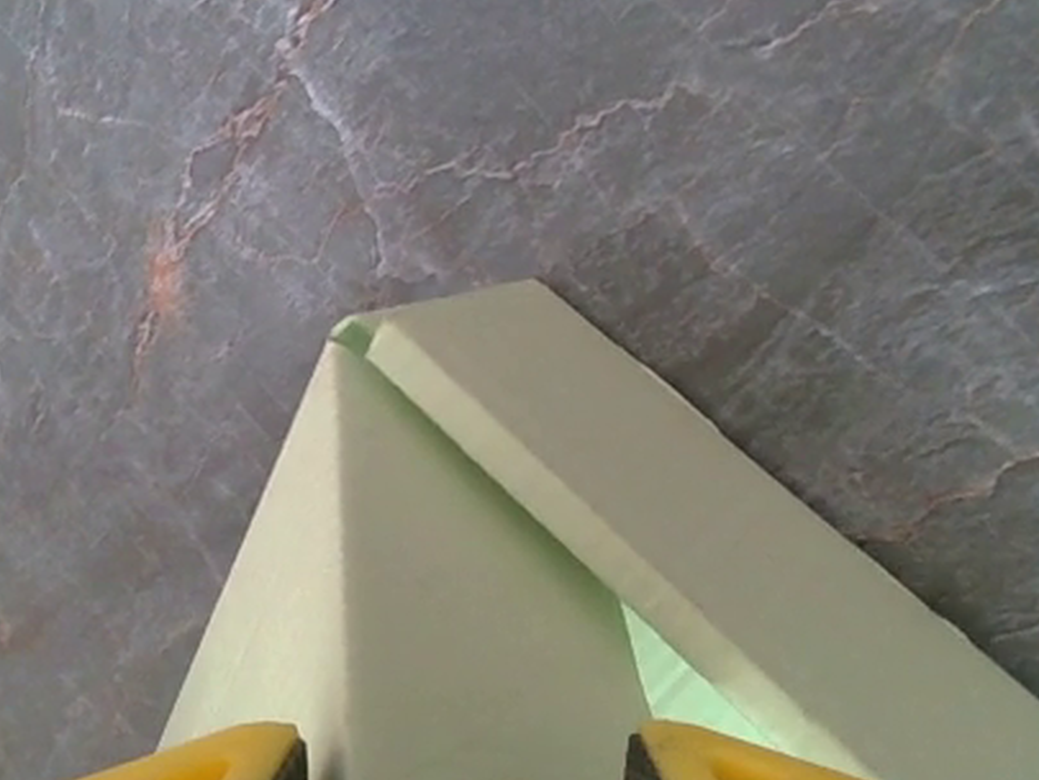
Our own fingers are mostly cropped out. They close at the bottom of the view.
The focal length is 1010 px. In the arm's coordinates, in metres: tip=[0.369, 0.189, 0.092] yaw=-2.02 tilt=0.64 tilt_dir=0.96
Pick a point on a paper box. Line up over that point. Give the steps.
Paper box: pixel (434, 604)
Where the gripper would land: (471, 766)
Offset right in the image ~ -0.012 m
Offset up in the image ~ 0.007 m
Image right, in the arm's axes = (cos(yaw), sin(yaw)) = (cos(-2.02), sin(-2.02)) = (-0.434, -0.901)
Image up, in the arm's axes = (-sin(yaw), cos(yaw)) = (0.901, -0.434)
Move = offset right * image right + offset up * image up = -0.012 * (-0.434, -0.901) + 0.007 * (0.901, -0.434) = (0.012, 0.008) m
Target = tip + move = (0.369, 0.189) + (0.012, 0.008) = (0.381, 0.197) m
Length of the move = sqrt(0.012**2 + 0.008**2) = 0.014 m
Already lined up (within 0.02 m)? 0.014 < 0.02, so yes
